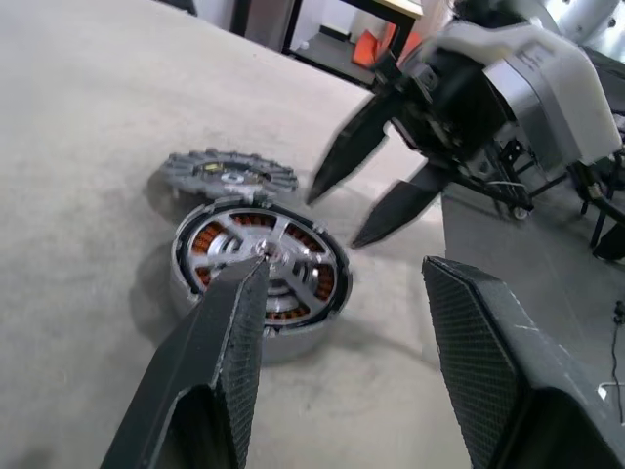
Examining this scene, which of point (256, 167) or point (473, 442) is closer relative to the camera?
point (473, 442)

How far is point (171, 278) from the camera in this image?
169 mm

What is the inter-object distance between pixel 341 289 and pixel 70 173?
17.4 centimetres

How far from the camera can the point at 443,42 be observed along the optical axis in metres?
0.183

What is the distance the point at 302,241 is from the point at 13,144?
0.612 feet

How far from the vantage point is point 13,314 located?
15.3 cm

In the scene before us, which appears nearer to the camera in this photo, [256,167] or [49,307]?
[49,307]

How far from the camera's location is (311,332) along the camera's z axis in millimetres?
167

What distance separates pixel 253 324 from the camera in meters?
0.084

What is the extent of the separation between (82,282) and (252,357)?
13.1 centimetres

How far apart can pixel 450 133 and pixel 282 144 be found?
0.578 ft

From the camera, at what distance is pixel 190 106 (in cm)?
33.5

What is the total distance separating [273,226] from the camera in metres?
0.208

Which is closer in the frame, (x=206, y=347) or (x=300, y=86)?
(x=206, y=347)

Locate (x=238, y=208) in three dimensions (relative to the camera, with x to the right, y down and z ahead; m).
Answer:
(-0.040, -0.015, 0.208)

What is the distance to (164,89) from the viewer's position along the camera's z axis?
34.3 cm

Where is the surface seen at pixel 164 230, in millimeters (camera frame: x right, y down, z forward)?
(-84, -3, 216)

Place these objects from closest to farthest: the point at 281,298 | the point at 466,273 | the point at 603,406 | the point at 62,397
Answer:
the point at 603,406 < the point at 466,273 < the point at 62,397 < the point at 281,298

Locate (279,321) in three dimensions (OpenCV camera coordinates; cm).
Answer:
(-1.4, 3.8, 16.6)

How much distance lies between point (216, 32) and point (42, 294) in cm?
45.9

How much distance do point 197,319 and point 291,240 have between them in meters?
0.134

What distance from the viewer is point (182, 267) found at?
0.553 ft

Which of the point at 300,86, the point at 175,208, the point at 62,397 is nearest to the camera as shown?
the point at 62,397
